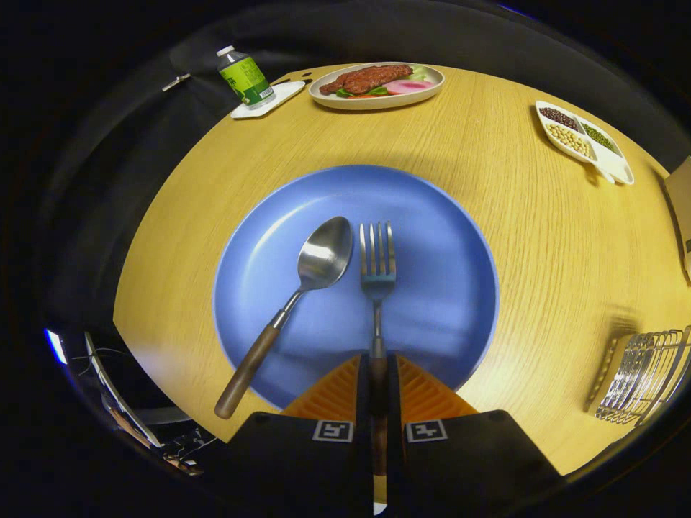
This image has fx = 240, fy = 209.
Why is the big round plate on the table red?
The big round plate is actually blue, not red.

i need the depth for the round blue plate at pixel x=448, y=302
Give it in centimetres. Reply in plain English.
From the viewpoint of this photo, the round blue plate at pixel x=448, y=302 is 14.0 centimeters away.

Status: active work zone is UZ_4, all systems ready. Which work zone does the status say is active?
UZ_4

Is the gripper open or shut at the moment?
It's closed around the handle of the fork.

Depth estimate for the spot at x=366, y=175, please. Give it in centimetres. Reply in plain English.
The spot at x=366, y=175 has a depth from the camera of 17.1 centimeters.

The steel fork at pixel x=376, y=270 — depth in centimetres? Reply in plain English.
In camera coordinates, the steel fork at pixel x=376, y=270 has a depth of 15.9 centimeters.

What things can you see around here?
Plate, spoon, fork, bottle, dish of food, divided tray, wire rack, table

